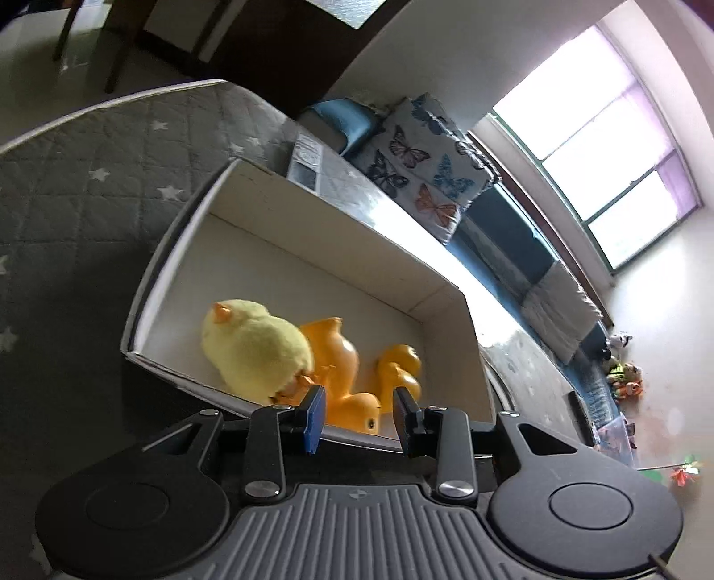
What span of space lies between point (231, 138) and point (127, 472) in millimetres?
475

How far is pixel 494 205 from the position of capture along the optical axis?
1729 mm

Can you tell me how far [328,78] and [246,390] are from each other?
215.9 cm

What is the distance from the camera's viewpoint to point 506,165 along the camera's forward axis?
84.99 inches

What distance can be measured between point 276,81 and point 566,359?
2.66 metres

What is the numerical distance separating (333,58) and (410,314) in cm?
204.1

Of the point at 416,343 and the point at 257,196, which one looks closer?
the point at 257,196

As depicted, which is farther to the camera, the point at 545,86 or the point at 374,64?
the point at 545,86

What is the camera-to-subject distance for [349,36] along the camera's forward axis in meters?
1.52

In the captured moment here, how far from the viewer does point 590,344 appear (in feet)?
6.60

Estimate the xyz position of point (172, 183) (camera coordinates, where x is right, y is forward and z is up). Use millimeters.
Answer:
(-195, 288, 136)

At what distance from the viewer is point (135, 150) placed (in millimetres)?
278

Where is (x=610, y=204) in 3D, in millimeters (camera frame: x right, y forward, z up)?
(2189, 2170, 953)

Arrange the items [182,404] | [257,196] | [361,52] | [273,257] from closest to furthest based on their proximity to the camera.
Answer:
1. [182,404]
2. [257,196]
3. [273,257]
4. [361,52]

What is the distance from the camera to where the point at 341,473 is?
22.7cm

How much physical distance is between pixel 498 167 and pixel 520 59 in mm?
820

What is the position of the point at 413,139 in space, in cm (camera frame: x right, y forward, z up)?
(25.6, 142.0, 83.3)

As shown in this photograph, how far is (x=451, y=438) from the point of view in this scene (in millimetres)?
85

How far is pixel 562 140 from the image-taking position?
2033mm

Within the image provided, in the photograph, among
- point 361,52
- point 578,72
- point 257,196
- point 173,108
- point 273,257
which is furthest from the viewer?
point 578,72

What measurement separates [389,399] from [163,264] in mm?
203

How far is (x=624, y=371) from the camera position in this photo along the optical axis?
1.88 meters

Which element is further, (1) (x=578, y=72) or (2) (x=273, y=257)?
(1) (x=578, y=72)
